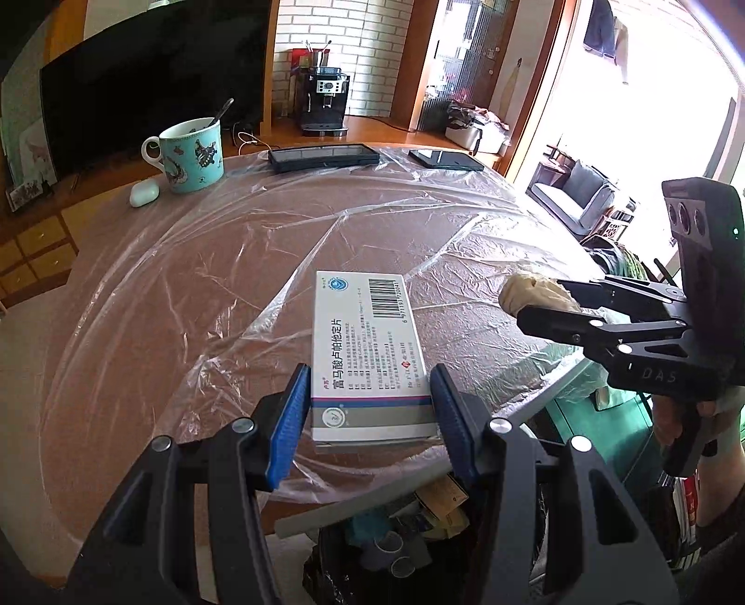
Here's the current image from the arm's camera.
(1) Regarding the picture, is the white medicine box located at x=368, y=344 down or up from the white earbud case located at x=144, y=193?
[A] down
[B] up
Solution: [A]
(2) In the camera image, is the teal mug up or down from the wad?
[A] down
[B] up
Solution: [B]
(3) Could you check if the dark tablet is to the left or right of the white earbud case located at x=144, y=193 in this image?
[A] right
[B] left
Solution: [A]
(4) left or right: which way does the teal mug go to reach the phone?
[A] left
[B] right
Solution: [B]
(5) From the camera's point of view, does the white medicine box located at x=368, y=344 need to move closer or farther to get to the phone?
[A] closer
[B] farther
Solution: [B]
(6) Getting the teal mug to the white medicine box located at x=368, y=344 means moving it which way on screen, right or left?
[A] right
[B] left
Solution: [A]
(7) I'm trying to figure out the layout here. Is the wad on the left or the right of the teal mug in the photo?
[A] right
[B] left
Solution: [A]
